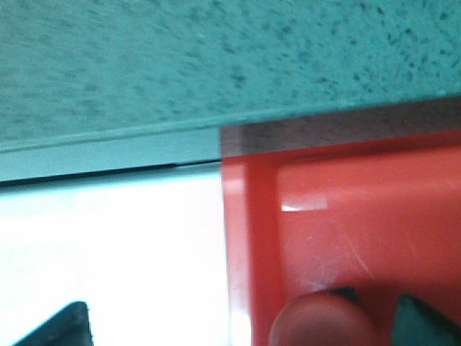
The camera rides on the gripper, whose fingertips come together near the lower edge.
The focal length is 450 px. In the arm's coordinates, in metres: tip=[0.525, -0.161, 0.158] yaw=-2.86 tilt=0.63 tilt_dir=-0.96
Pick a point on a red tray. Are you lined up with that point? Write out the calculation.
Red tray: pixel (429, 216)
Where the gripper would land if lowered straight down: (284, 328)
Gap right in the picture ≈ 0.064 m
Gap up in the picture ≈ 0.052 m
Picture right, in the arm's axes = (cos(yaw), sin(yaw)) = (cos(-2.86), sin(-2.86)) = (-0.961, -0.278)
Picture up, in the arm's axes = (-sin(yaw), cos(yaw)) = (0.278, -0.961)
Move = gap right × picture right + gap up × picture up = 0.064 × (-0.961, -0.278) + 0.052 × (0.278, -0.961) = (-0.047, -0.068) m
Goal = tip + move = (0.525, -0.161) + (-0.047, -0.068) = (0.478, -0.229) m
Distance to move = √((-0.047)² + (-0.068)²) = 0.083 m
Lined up (within 0.02 m)? 0.083 ≥ 0.02, so no
